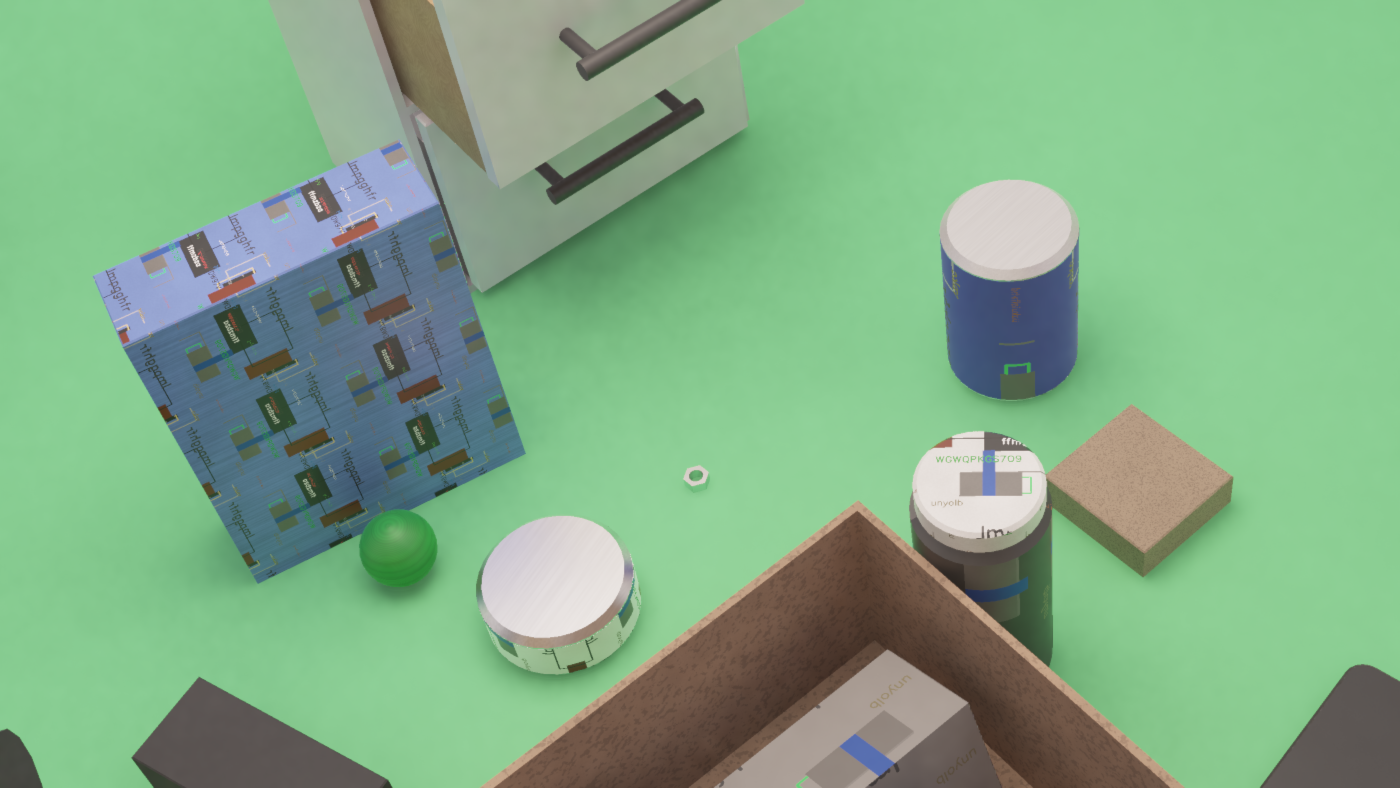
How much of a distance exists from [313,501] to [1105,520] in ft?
1.41

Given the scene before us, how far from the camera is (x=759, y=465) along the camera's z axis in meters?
1.11

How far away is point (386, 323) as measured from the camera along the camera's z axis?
3.326 ft

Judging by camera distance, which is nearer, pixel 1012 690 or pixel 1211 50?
pixel 1012 690

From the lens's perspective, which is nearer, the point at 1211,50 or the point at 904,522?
the point at 904,522

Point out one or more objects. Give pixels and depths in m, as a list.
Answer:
- can [559, 594]: 1.028 m
- nut [697, 484]: 1.096 m

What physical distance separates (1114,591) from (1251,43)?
1.418 ft

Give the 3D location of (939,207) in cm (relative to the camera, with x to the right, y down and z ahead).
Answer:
(14.8, -11.6, 121.3)

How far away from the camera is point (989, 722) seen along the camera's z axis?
953 mm

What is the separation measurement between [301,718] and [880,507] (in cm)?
33.3

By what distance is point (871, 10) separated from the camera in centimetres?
133.7

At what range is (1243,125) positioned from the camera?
122.0cm

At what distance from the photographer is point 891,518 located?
3.515 ft

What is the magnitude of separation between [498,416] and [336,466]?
0.313ft

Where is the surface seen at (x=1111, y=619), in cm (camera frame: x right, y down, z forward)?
(21.3, 11.7, 101.3)

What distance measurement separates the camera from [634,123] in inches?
47.42

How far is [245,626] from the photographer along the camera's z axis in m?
1.09

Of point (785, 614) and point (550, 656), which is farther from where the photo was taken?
point (550, 656)
